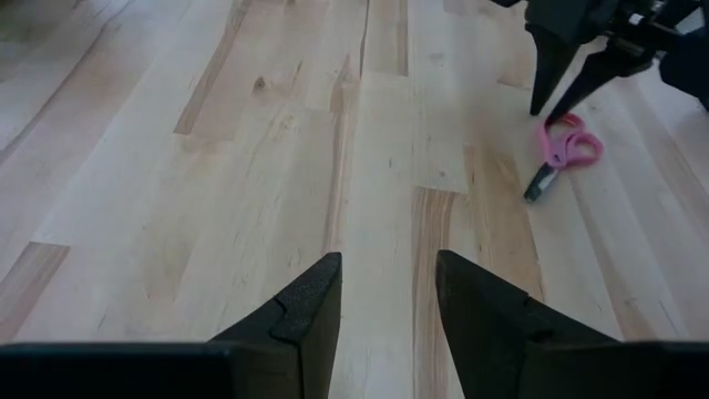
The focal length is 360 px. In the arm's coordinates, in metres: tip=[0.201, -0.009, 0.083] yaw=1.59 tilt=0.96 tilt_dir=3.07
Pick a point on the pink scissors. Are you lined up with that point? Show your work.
Pink scissors: pixel (565, 155)
Spot straight below the gripper: (353, 343)
Offset right in the image ≈ 0.176 m
Offset up in the image ≈ 0.154 m
Image right, in the arm's axes = (cos(yaw), sin(yaw)) = (cos(1.59), sin(1.59)) = (-0.019, 1.000)
Image up, in the arm's axes = (-sin(yaw), cos(yaw)) = (-1.000, -0.019)
Move = offset right * image right + offset up * image up = 0.176 * (-0.019, 1.000) + 0.154 * (-1.000, -0.019) = (-0.157, 0.173) m
Goal = tip + move = (0.201, -0.009) + (-0.157, 0.173) = (0.044, 0.164) m
Distance to move = sqrt((-0.157)^2 + 0.173^2) = 0.234 m
Lined up (within 0.02 m)? 0.234 >= 0.02, so no
